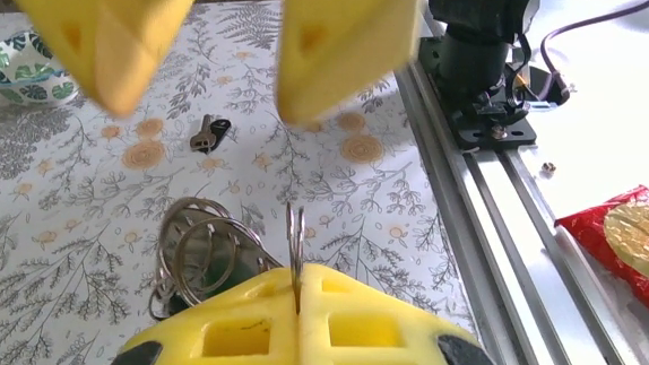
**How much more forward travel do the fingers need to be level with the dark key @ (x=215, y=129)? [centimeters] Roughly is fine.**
32

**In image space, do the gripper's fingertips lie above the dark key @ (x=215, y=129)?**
no

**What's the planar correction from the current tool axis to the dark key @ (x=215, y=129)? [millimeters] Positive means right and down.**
(-77, 117)

